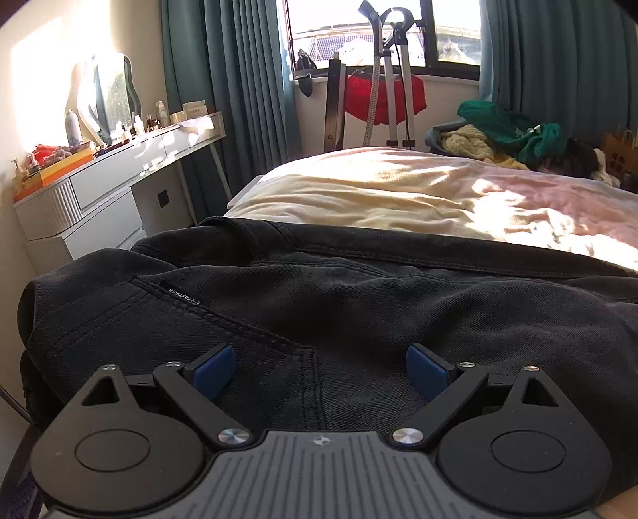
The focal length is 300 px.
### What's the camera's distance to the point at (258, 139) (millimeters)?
Maybe 1624 mm.

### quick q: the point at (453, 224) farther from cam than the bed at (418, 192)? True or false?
false

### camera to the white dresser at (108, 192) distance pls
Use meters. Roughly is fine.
I'd say 0.84 m.

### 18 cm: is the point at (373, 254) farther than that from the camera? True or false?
true

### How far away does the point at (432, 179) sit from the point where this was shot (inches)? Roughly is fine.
18 in, roughly.

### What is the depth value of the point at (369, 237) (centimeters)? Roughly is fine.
Estimated at 28 cm.

